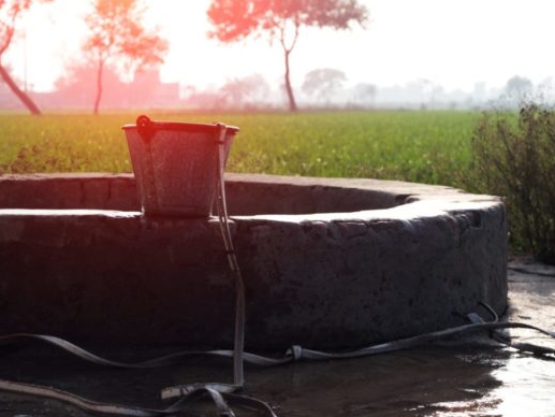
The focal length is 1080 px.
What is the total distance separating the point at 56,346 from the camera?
188 inches

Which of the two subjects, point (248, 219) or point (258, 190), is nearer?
point (248, 219)

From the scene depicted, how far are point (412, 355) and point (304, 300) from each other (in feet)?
1.77

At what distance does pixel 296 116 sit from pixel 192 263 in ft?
147

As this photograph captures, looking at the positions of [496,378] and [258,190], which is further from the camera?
[258,190]

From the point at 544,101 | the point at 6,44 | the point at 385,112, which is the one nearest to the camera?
the point at 544,101

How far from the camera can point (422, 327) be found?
5.29 m

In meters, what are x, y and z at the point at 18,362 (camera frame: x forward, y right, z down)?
(4.63, -1.11, 0.66)

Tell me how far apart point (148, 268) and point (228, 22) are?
5766 cm

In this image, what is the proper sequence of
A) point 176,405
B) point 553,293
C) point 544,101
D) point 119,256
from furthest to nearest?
point 544,101
point 553,293
point 119,256
point 176,405

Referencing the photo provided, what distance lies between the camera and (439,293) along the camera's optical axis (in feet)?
17.6

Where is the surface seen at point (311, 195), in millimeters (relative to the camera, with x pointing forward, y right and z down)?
(7250, 226, -90)

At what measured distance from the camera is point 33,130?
29816 millimetres

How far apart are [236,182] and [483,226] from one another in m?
2.24

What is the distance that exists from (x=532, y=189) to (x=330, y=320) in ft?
13.0

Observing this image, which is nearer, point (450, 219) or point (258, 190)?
point (450, 219)

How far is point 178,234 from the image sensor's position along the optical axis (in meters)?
4.87

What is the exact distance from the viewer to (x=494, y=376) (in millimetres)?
4563

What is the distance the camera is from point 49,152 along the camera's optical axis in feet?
56.1

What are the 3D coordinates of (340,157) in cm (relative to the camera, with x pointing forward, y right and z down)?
(1618, 93, -76)

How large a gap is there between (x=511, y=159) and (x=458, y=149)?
363 inches

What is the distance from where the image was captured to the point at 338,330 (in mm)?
5060

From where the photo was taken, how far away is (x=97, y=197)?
7505 millimetres
